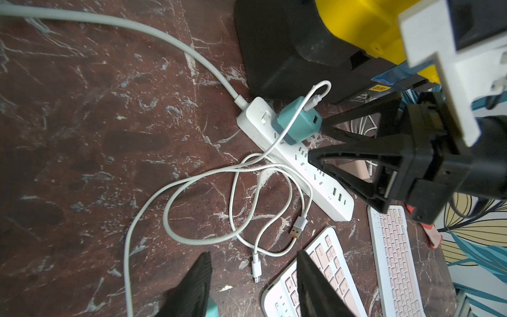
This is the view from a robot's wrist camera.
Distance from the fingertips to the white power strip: two hundred four millimetres.
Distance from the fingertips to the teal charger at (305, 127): one hundred forty-eight millimetres.
